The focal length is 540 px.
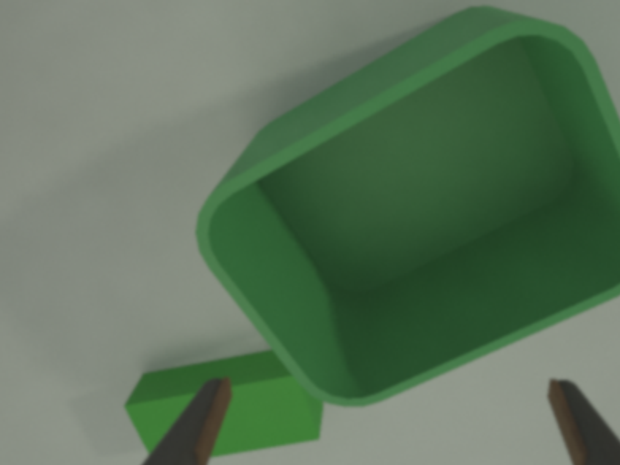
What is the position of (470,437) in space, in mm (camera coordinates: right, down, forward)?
(101, 128, 337)

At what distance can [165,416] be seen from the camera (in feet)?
1.04

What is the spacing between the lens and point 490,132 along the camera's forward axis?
0.25 m

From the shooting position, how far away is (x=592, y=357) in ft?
0.99

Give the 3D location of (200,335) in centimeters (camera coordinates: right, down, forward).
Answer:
(-6.1, 5.9, 32.4)

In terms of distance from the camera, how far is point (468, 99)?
24.3 cm

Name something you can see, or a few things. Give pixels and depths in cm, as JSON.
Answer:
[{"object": "block", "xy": [252, 408], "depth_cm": 30.8}, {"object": "bin", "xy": [433, 208], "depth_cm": 26.9}]

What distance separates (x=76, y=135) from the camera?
27.8 cm

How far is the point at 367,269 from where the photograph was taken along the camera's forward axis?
289 mm

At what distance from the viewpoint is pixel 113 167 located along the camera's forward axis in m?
0.28

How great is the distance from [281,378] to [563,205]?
171 mm

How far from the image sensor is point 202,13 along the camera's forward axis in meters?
0.24
